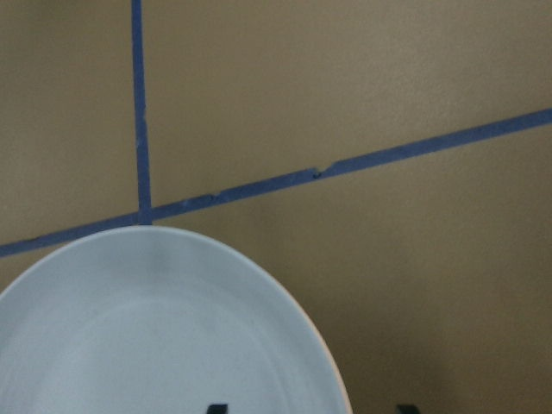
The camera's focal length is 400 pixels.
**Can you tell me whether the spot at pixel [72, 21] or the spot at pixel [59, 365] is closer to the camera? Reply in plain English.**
Of the spot at pixel [72, 21] and the spot at pixel [59, 365], nearest the camera position is the spot at pixel [59, 365].

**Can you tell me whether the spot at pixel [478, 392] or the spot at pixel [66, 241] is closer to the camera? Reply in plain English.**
Of the spot at pixel [478, 392] and the spot at pixel [66, 241], nearest the camera position is the spot at pixel [478, 392].

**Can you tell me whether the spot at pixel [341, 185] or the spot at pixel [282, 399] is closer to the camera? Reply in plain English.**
Of the spot at pixel [341, 185] and the spot at pixel [282, 399], nearest the camera position is the spot at pixel [282, 399].

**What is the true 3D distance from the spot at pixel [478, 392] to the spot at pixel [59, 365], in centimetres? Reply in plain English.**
distance from the spot at pixel [478, 392] to the spot at pixel [59, 365] is roughly 24.7cm

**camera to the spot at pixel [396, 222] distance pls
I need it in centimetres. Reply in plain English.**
The distance from the camera to the spot at pixel [396, 222] is 24.7cm.

